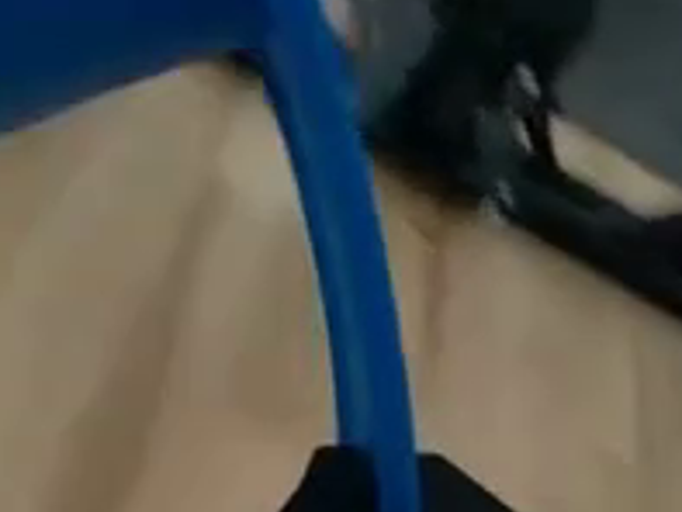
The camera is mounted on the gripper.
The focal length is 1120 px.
Relative to the camera, the spot at (469, 174) is deeper than the spot at (507, 492) by 16.7 centimeters.
Comparing the spot at (327, 150) with the spot at (676, 271), the object at greater depth is the spot at (676, 271).
Looking through the camera, the spot at (15, 347) is about 44.8 centimeters away.
From where the picture was taken, the spot at (313, 354) is about 54.0 centimeters away.
